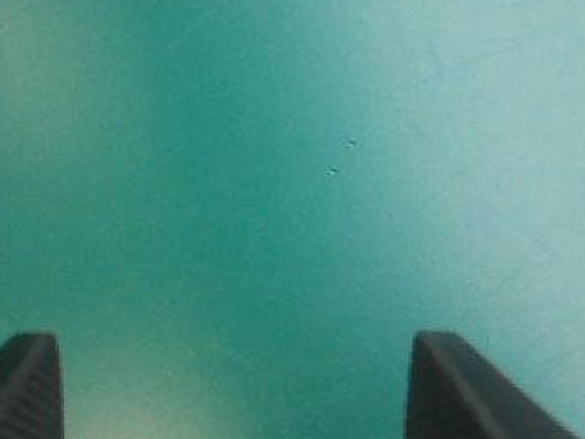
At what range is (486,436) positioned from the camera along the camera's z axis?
0.302 feet

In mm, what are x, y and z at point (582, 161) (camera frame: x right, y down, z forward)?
(104, -21, 326)

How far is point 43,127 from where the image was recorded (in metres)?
0.38

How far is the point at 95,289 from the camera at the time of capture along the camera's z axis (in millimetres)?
364

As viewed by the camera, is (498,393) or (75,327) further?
(75,327)

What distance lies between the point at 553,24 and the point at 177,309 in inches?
7.17

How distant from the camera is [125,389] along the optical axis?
13.97 inches

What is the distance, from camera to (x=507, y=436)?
0.301ft

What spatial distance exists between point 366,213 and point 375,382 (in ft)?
0.21

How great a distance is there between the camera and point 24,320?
1.210 feet

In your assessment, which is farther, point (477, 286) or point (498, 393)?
point (477, 286)

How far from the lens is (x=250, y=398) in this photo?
344 mm

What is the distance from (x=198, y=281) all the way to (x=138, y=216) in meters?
0.04

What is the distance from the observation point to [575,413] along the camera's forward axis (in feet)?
1.04

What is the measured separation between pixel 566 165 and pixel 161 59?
16.9 centimetres

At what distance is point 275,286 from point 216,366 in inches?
1.53

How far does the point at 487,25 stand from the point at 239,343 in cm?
15.6

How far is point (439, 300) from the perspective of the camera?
33.3cm

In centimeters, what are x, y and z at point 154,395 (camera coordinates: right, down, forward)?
(-5.5, 7.0, 35.2)

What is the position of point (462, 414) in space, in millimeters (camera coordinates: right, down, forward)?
(18, 21, 98)

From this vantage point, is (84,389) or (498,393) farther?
(84,389)
